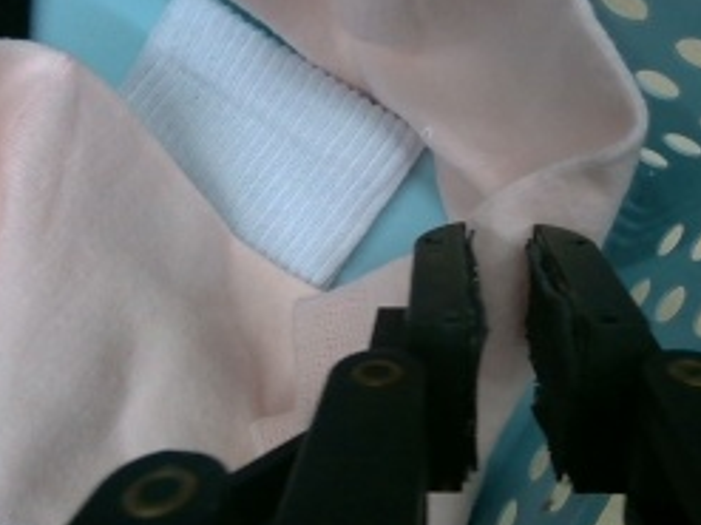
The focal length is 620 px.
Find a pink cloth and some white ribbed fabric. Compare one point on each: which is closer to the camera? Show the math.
Pink cloth: pixel (75, 336), depth ≈ 11.5 cm
White ribbed fabric: pixel (296, 154), depth ≈ 15.1 cm
Depths: 11.5 < 15.1
Answer: pink cloth
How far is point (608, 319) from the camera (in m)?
0.075
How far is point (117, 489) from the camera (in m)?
0.055
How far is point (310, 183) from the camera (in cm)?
15.2
